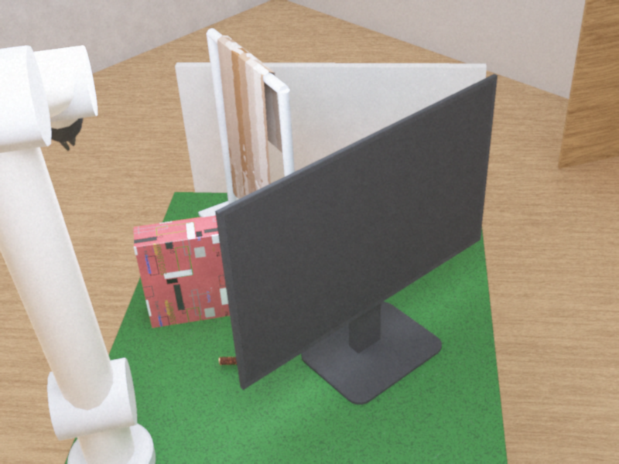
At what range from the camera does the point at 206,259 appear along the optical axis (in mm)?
1490

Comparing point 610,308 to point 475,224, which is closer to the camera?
point 475,224

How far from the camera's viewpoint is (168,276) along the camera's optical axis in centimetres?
149.7

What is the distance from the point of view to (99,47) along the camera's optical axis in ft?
13.71

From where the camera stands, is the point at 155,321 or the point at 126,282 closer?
the point at 155,321

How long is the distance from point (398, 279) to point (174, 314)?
1.435ft

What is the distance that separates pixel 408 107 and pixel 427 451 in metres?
0.92

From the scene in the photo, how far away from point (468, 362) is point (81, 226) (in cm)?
208.0

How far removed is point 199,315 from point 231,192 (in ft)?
1.20

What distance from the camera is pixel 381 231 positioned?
1331mm

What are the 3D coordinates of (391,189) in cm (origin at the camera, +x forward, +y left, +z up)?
(129.6, -13.0, 6.7)

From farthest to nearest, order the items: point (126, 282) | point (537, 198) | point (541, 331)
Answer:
point (537, 198)
point (126, 282)
point (541, 331)

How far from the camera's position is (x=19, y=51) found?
2.610 ft

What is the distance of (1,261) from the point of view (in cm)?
301.1

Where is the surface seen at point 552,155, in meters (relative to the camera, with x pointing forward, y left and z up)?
(3.407, -1.013, 0.321)

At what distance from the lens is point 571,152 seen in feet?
10.77

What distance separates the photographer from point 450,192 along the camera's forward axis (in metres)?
1.41
